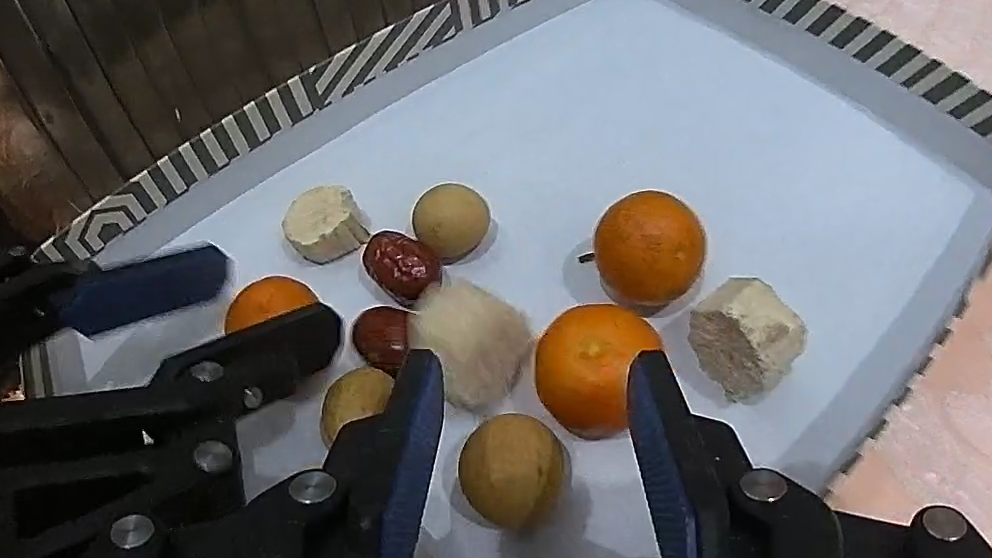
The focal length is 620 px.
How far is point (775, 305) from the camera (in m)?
0.144
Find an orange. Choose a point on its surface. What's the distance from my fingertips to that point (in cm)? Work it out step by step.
Where the fingertips would meet: pixel (529, 381), depth ≈ 12.9 cm
Orange: pixel (589, 349), depth ≈ 14.7 cm
Forward = object depth − fingertip depth = 14.7 − 12.9 = 1.8 cm
Right of the fingertips ≈ 1.5 cm
Down from the fingertips ≈ -0.3 cm
Distance = √(forward² + right² + down²) = √(1.8² + 1.5² + (-0.3)²) = 2.4 cm
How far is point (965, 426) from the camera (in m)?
0.141
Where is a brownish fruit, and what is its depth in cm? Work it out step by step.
Position in the image: (400, 263)
Opposite edges: (378, 284), (421, 243)
Size in the image = √((421 − 378)² + (284 − 243)²) = 59 px
Physical size ≈ 1.9 cm
Depth = focal length × physical size / size in the image = 620 × 1.9 / 59 = 20.0 cm
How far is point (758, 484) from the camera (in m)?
0.073
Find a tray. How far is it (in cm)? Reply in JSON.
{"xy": [845, 168], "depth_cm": 21.2}
